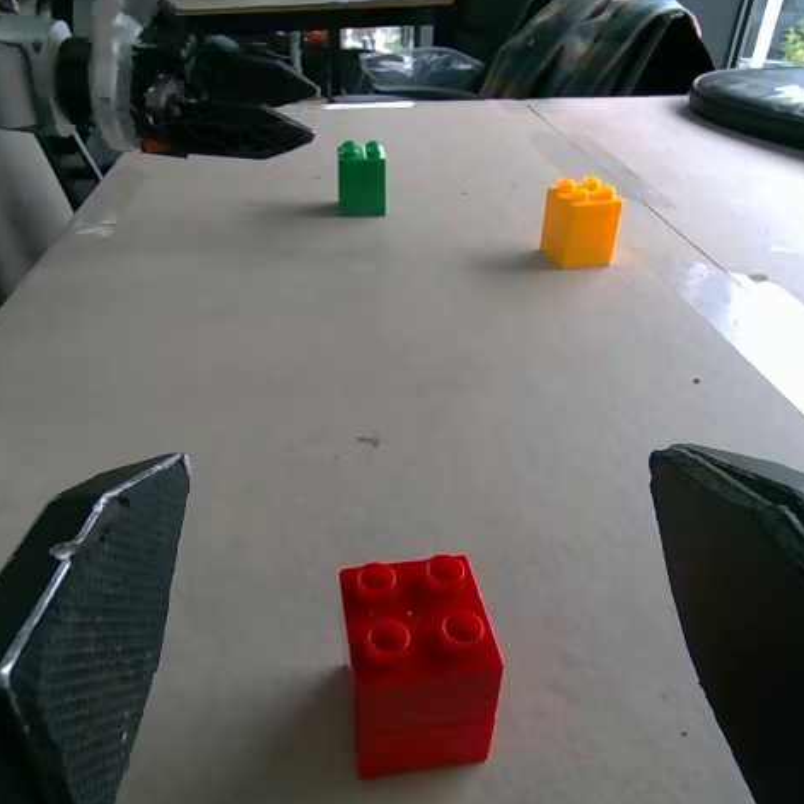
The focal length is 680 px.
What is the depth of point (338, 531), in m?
0.214
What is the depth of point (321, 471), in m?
0.238
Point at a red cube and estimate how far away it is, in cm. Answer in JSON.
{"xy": [422, 659], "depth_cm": 13.8}
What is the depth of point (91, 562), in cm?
7.1
